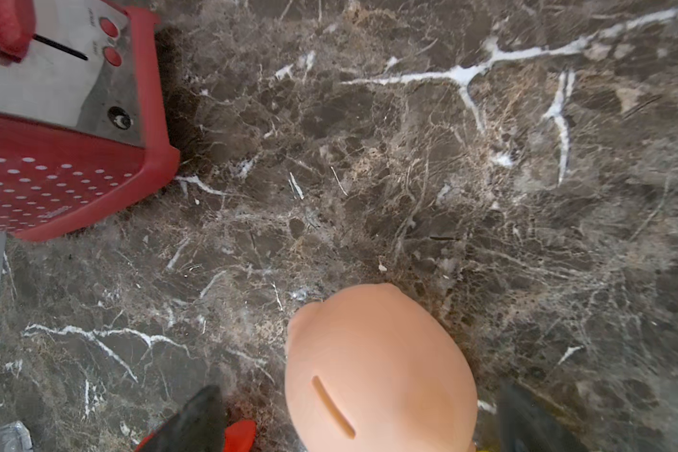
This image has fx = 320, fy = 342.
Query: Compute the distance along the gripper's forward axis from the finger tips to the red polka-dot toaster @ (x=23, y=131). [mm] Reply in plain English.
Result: The red polka-dot toaster @ (x=23, y=131) is 162mm ahead.
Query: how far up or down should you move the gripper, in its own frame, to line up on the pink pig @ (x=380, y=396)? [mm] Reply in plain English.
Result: Move the gripper 52mm down.
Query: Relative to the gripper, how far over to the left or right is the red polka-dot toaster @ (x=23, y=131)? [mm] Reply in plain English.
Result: Looks like 236mm left.
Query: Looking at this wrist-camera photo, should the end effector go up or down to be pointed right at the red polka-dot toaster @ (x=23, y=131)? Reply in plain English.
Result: Looks like up.
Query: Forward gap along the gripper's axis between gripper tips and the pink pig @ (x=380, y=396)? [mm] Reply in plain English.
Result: Estimated 40mm.
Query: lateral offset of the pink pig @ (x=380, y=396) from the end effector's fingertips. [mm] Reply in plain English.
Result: About 9mm right, I think.
